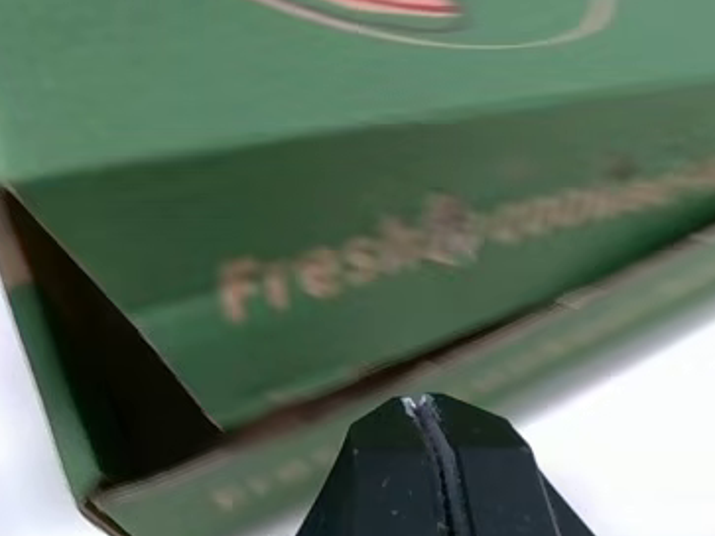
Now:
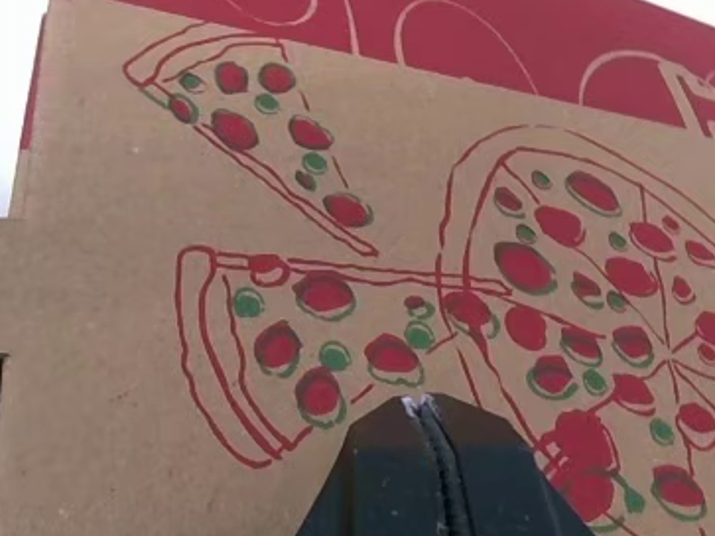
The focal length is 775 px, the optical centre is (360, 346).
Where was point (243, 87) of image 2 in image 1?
out of view
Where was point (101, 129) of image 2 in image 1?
out of view
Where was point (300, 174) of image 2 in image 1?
out of view
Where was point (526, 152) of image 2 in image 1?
out of view
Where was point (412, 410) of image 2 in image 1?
on the gripper
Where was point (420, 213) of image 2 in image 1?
out of view
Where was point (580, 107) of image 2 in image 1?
out of view
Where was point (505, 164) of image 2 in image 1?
out of view
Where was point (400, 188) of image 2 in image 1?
out of view
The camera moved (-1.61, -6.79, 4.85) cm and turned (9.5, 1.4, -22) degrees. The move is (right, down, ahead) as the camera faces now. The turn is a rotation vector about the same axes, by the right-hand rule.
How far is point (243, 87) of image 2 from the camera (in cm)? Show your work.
Same point in image 1: out of view, so can't triangulate
Depth ≈ 13.0 cm
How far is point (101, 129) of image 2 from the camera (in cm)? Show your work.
Same point in image 1: out of view, so can't triangulate
Depth ≈ 11.4 cm
